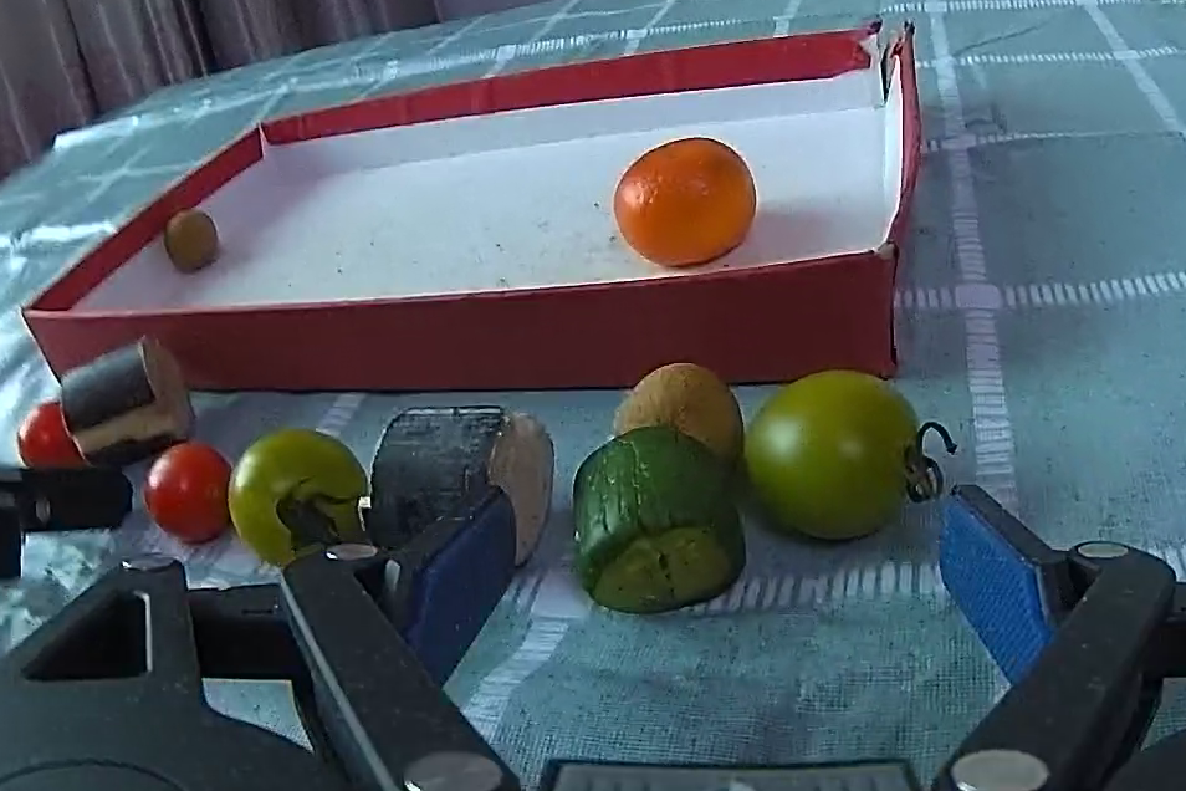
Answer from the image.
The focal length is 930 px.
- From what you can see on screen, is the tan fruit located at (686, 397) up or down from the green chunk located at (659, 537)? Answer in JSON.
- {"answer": "up"}
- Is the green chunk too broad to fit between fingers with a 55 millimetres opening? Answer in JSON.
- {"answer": false}
